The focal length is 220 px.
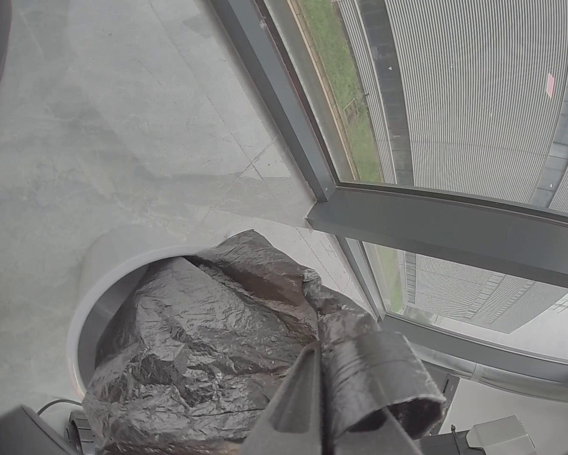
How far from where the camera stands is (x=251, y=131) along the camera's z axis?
1.619 ft

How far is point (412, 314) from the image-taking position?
4.748 ft

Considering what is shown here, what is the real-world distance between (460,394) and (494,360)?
1.486ft

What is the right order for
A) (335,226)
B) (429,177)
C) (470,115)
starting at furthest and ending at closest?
(335,226), (429,177), (470,115)

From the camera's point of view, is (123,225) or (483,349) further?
(483,349)

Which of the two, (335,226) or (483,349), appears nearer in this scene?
(335,226)

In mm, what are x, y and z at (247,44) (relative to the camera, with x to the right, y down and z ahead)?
(-90, -379, 383)

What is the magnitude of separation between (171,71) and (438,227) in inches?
26.34

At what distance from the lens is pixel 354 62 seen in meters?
0.379

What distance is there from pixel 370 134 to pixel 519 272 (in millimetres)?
499

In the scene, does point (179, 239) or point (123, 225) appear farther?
point (179, 239)

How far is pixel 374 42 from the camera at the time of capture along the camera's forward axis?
32.3cm

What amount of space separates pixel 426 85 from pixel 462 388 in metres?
2.241

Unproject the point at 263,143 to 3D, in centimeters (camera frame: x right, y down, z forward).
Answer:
(-5.5, -20.4, 52.3)

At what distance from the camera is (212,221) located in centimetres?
47.1

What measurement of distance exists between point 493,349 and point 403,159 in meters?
1.786

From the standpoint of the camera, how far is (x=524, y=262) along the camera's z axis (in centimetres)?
29.9

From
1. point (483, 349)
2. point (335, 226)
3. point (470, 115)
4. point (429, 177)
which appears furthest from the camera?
point (483, 349)

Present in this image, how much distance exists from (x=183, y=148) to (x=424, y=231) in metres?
0.569

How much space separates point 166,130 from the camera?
0.361 meters

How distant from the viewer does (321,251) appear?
0.806m

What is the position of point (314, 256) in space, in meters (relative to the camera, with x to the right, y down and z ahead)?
(0.109, 0.106, 0.782)

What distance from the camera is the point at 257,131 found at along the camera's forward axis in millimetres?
503
